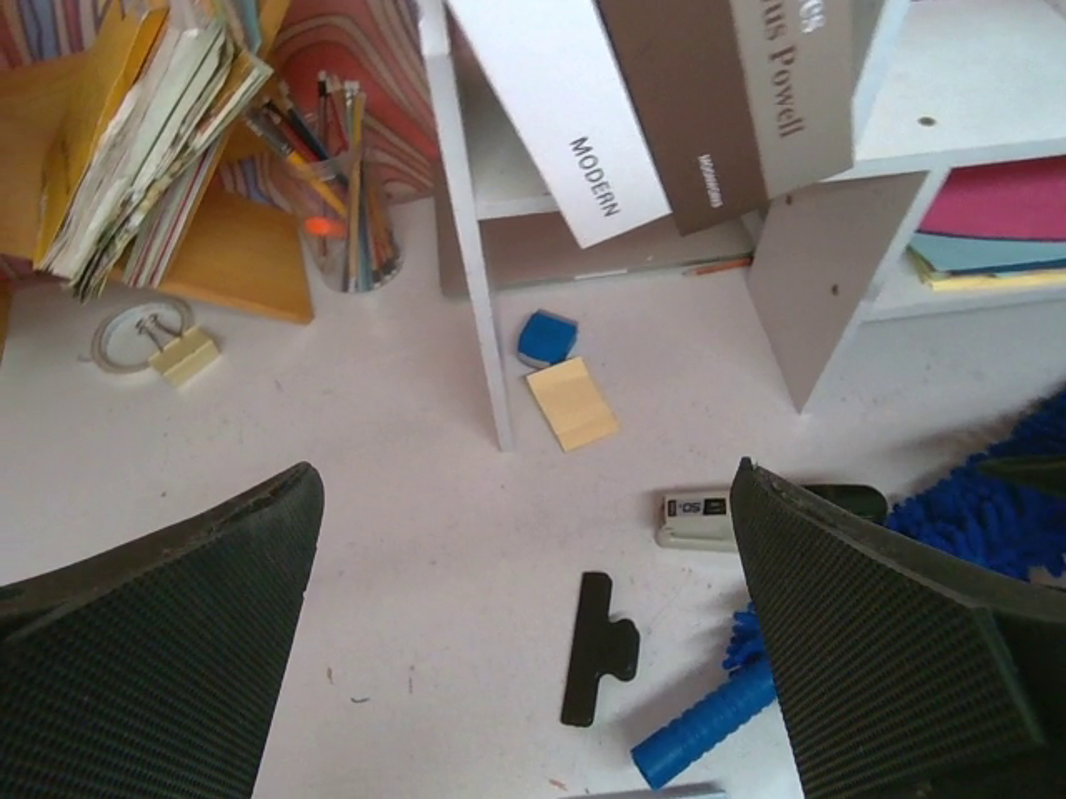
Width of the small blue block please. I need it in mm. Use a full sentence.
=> From the image, the width of the small blue block is estimated at 44 mm.
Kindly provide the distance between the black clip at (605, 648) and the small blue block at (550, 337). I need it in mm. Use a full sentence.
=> The black clip at (605, 648) and the small blue block at (550, 337) sit about 260 mm from each other.
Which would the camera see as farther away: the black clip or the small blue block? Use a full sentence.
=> In terms of distance to the camera, between the black clip and the small blue block the larger belongs to the small blue block.
